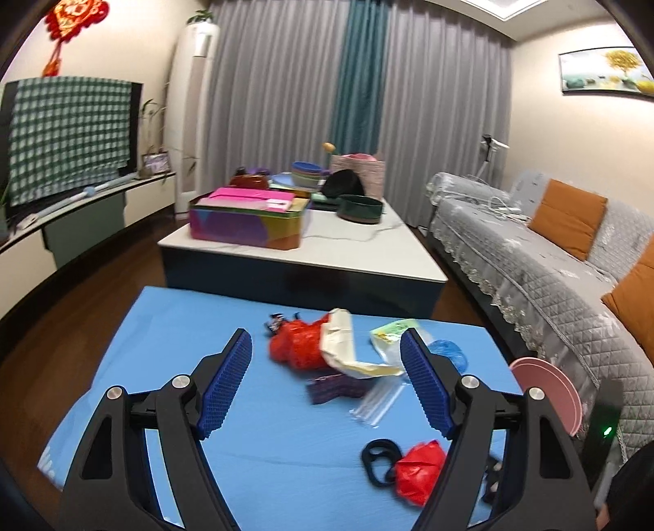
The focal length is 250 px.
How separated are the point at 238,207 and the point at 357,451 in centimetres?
44.3

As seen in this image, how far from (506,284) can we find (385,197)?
157.0 centimetres

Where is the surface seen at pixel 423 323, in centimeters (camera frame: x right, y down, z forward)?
(19.6, 11.6, 48.0)

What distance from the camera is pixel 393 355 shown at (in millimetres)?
380

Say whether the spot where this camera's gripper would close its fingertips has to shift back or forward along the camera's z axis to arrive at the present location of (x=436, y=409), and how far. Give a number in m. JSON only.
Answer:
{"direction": "back", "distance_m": 0.059}

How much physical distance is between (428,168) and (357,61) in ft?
3.896

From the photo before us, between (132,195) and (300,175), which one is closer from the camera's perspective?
(300,175)

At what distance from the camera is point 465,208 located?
135.6cm

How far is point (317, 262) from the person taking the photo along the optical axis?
452 mm

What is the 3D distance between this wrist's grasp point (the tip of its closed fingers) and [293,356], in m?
0.219

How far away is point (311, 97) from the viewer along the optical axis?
1.835 meters

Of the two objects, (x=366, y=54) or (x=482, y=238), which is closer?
(x=482, y=238)

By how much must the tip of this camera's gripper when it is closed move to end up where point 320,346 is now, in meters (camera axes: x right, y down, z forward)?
(-0.009, 0.069, 0.189)

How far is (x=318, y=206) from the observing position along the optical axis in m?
0.809

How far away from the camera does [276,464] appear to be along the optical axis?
0.703 feet

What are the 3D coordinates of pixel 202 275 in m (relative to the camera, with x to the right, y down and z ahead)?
(-0.255, 0.017, 0.470)

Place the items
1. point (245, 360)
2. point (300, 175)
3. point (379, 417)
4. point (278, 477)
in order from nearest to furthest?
point (245, 360)
point (278, 477)
point (379, 417)
point (300, 175)

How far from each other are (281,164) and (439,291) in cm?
201.3

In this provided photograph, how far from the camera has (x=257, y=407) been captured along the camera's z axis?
0.925ft

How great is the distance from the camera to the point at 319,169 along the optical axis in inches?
36.29

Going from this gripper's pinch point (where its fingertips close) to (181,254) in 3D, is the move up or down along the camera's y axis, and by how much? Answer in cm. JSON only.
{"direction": "up", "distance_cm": 6.0}

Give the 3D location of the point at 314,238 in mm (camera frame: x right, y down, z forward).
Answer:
(-30, -63, 561)

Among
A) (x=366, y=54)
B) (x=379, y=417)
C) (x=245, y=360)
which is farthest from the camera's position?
(x=366, y=54)

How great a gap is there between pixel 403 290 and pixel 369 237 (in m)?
0.197

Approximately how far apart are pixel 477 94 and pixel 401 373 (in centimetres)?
263.0

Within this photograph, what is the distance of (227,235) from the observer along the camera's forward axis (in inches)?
18.55

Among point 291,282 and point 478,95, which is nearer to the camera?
point 291,282
